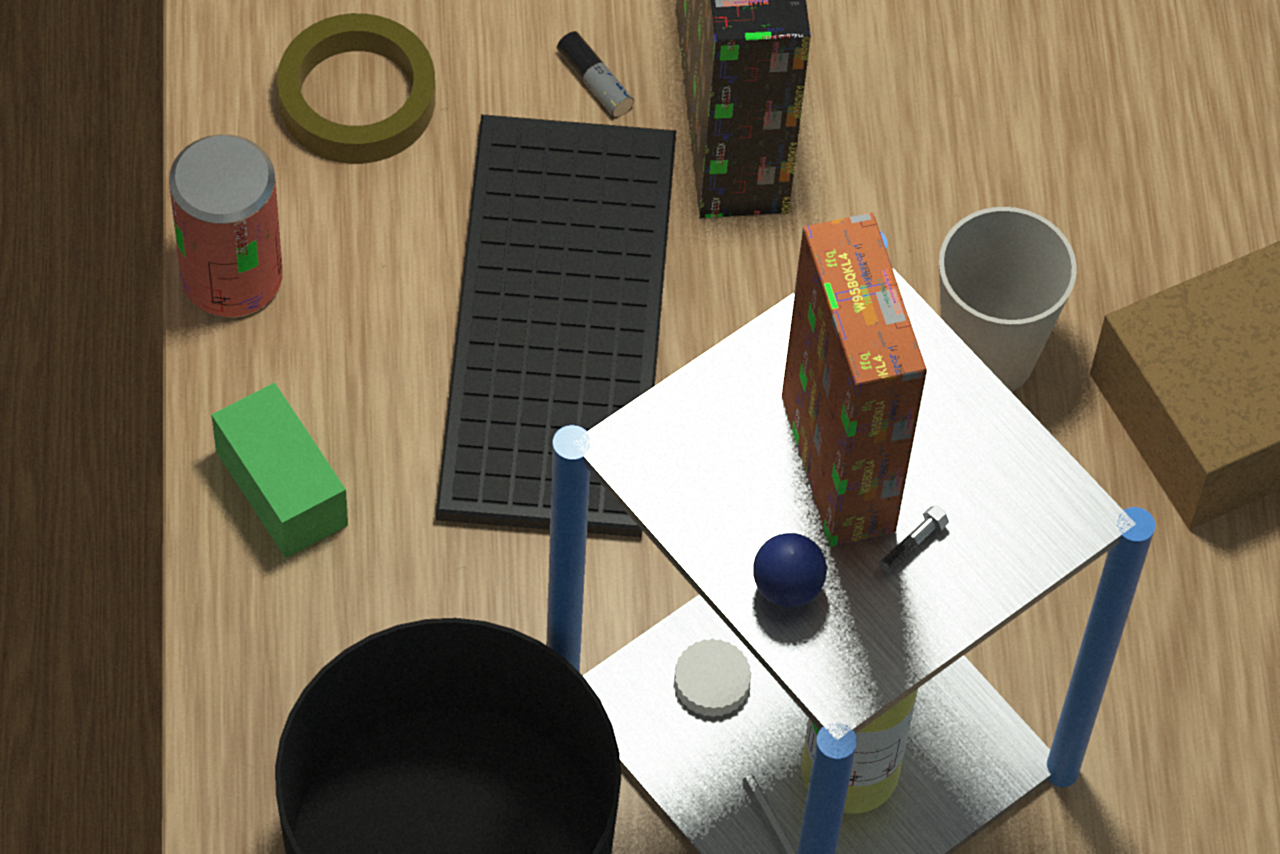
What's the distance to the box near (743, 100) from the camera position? About 256 cm from the camera.
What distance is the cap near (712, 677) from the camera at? It's 249 cm away.
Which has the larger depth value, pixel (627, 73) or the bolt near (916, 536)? My answer is pixel (627, 73).
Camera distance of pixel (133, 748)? Estimated at 350 cm.
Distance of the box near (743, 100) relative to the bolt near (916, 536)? 46 cm
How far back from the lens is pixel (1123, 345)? Around 255 cm.
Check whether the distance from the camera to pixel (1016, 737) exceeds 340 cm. no
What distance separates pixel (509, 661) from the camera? About 242 cm.
